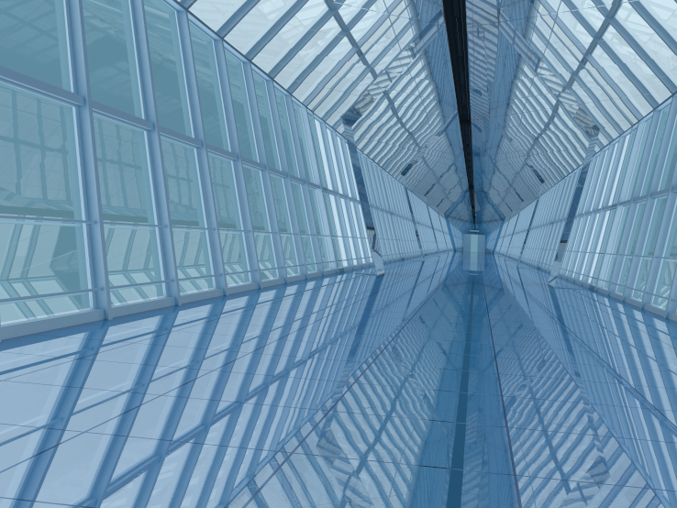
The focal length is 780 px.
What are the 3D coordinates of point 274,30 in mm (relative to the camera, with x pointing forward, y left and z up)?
(12690, 1106, 3563)

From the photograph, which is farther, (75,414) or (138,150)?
(138,150)

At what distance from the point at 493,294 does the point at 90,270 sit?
10.2 meters

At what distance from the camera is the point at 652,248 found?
2852 centimetres

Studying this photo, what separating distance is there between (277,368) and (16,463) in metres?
2.85

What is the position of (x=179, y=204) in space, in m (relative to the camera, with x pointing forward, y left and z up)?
(30.05, 5.85, 1.83)

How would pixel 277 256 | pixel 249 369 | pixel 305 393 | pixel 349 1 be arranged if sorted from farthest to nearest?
1. pixel 277 256
2. pixel 349 1
3. pixel 249 369
4. pixel 305 393

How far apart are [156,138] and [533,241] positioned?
32.4 meters

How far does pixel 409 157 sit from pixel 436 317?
19.8m

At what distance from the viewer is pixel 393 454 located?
419 cm

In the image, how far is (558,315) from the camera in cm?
1278

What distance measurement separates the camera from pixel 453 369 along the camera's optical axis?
6852 mm

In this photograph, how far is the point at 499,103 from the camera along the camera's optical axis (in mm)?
15445

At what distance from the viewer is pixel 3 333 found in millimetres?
7050

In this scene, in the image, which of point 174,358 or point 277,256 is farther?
point 277,256

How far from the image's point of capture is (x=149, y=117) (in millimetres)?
10896

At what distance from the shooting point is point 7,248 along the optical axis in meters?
35.9

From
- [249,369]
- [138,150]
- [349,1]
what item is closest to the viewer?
[249,369]

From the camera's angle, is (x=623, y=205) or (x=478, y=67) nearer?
(x=478, y=67)

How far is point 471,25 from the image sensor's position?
9389mm

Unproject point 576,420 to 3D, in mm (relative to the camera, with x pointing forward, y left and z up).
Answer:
(5187, -1426, -939)

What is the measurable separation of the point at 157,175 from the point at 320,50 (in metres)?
4.05

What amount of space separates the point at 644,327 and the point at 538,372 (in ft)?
17.6
